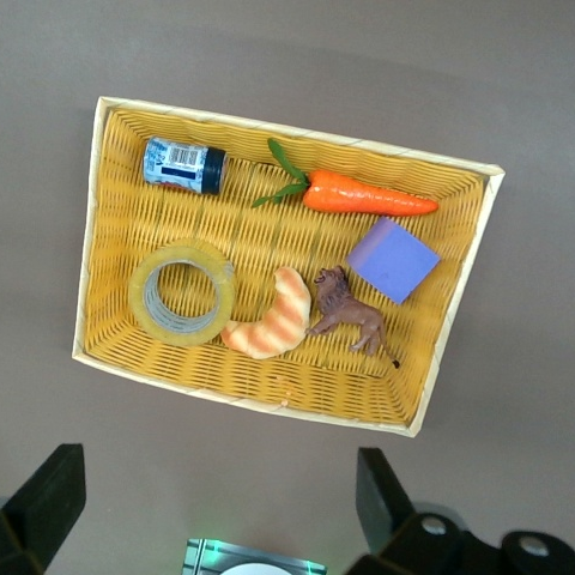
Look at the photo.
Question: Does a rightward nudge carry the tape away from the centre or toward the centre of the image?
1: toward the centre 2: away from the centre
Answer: 1

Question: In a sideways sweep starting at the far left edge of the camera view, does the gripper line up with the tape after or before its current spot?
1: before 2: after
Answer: 1

